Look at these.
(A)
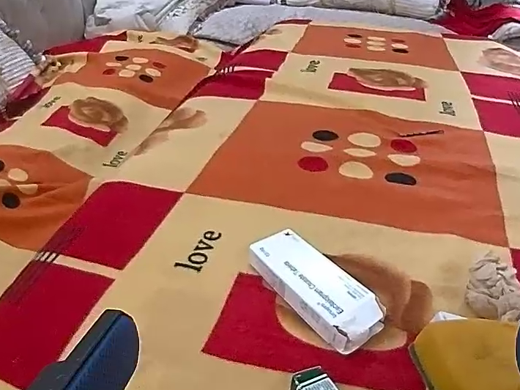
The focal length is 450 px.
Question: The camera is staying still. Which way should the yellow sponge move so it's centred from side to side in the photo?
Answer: left

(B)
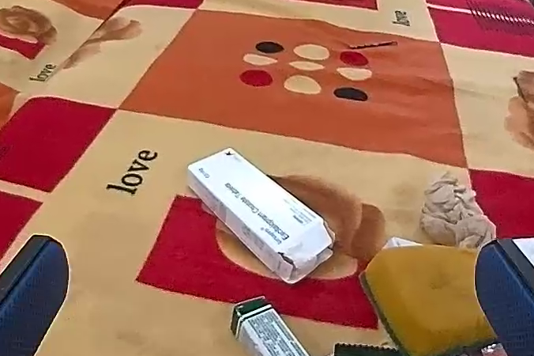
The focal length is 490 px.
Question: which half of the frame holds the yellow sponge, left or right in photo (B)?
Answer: right

